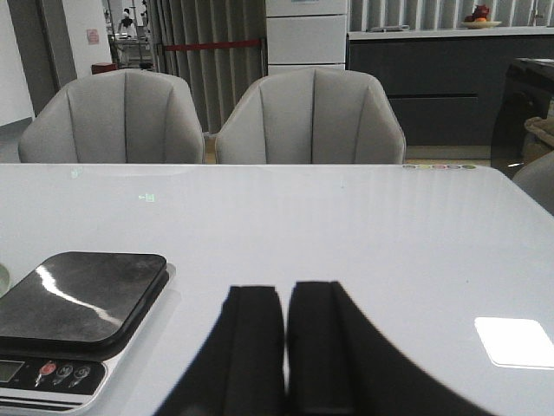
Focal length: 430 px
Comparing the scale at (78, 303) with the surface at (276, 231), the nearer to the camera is the scale at (78, 303).
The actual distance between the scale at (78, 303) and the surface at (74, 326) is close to 3.3 cm.
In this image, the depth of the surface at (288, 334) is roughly 9.7 cm.
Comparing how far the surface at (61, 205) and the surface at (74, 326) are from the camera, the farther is the surface at (61, 205).
